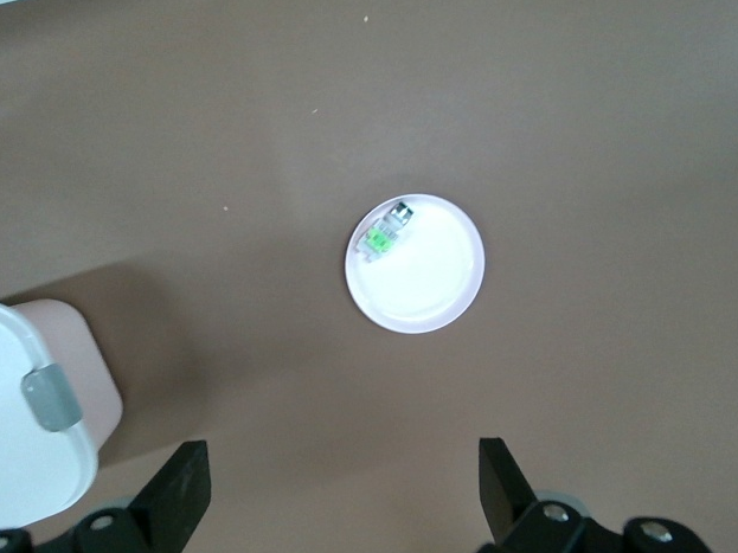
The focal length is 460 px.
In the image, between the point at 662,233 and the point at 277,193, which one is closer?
the point at 277,193

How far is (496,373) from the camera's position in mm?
657

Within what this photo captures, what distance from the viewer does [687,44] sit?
605 millimetres

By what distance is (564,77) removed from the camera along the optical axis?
23.58 inches

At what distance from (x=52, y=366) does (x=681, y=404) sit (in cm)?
83.7

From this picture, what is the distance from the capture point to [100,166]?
570mm

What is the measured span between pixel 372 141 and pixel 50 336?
0.431m

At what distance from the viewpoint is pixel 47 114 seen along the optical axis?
1.824 feet

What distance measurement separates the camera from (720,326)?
2.212 ft

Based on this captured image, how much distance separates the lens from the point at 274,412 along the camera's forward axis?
63.8 centimetres

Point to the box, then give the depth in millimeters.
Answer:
(42, 410), 453 millimeters

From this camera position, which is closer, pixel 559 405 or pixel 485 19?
pixel 485 19

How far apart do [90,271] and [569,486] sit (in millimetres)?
752

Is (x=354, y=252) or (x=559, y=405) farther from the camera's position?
(x=559, y=405)

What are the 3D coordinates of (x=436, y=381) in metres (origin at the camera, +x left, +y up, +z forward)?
(-0.096, -0.150, 0.651)

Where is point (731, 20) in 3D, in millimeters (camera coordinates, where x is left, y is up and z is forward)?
(-482, 340, 604)

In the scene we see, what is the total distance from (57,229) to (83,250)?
0.040 meters

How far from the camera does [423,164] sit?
602mm
